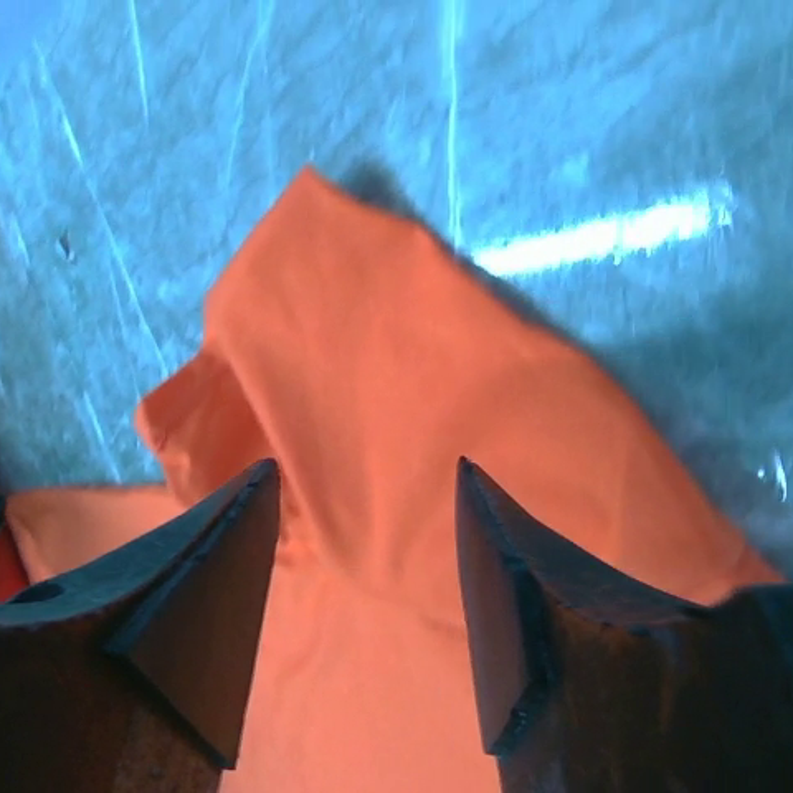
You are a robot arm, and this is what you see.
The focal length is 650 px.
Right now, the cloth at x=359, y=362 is 3.0 inches from the gripper tips.
